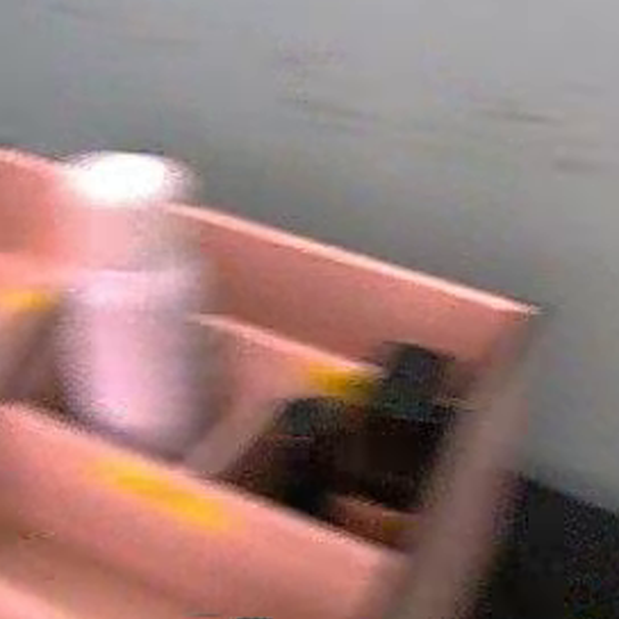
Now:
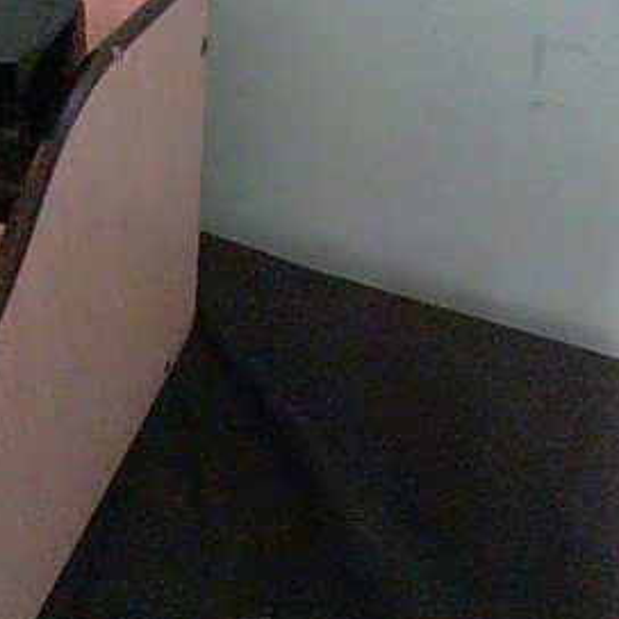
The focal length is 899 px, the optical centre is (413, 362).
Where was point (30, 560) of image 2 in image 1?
out of view
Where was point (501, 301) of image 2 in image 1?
out of view
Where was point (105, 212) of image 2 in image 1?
[464, 498]
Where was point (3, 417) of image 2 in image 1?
out of view
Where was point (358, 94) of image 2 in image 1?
out of view
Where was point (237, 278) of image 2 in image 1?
[531, 511]
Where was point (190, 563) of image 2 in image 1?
out of view
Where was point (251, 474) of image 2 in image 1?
out of view
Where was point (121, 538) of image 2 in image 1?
out of view
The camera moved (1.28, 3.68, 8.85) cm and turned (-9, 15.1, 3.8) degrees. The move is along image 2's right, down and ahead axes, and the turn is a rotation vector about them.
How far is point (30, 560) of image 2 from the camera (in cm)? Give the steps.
Same point in image 1: out of view, so can't triangulate
Estimated depth ≈ 23.2 cm
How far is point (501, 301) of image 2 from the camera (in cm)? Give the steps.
Same point in image 1: out of view, so can't triangulate
Estimated depth ≈ 39.8 cm
